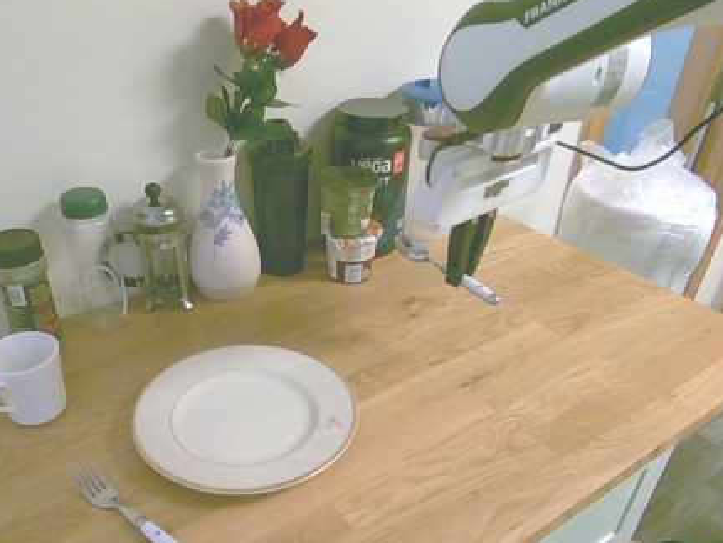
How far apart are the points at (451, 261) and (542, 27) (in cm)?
34.7
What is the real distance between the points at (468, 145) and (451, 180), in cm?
4.6
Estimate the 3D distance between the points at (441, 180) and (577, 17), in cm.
22.7
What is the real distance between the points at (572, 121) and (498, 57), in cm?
11.8
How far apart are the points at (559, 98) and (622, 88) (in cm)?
6.4
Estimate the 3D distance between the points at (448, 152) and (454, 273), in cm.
17.9
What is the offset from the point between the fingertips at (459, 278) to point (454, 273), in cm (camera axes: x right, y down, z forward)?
-1.0, -0.4, -1.3
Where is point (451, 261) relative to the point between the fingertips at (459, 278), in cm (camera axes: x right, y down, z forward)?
-1.5, -1.8, -1.9
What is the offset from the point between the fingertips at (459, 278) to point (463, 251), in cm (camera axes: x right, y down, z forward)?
-0.8, -2.6, -4.4
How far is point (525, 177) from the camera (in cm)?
75.9
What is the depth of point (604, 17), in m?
0.437
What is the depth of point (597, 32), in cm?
44.2
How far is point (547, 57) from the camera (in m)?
0.479
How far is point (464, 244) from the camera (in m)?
0.770
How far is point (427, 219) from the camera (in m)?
0.695
